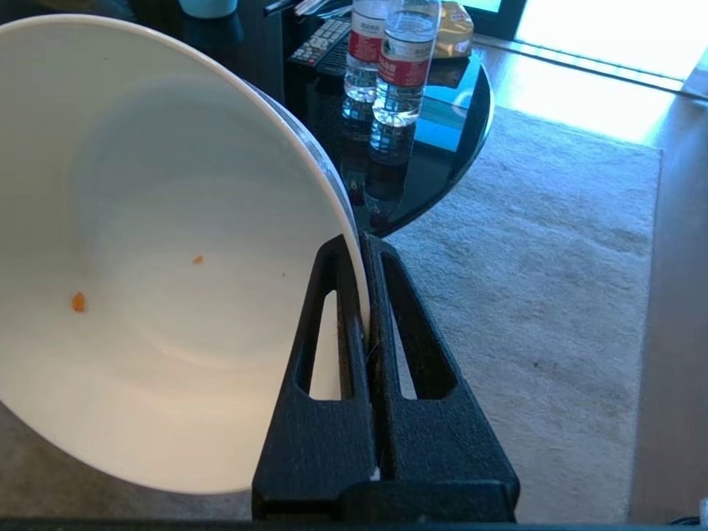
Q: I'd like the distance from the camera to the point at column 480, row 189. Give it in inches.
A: It's roughly 51.6 inches from the lens.
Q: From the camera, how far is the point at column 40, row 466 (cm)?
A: About 72.6 centimeters.
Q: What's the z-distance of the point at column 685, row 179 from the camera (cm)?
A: Looks like 139.5 centimeters.
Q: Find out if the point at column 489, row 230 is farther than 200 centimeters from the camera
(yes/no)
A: no
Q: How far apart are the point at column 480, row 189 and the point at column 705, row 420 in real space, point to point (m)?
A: It's about 0.695 meters.
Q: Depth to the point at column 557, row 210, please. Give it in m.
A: About 1.256 meters.
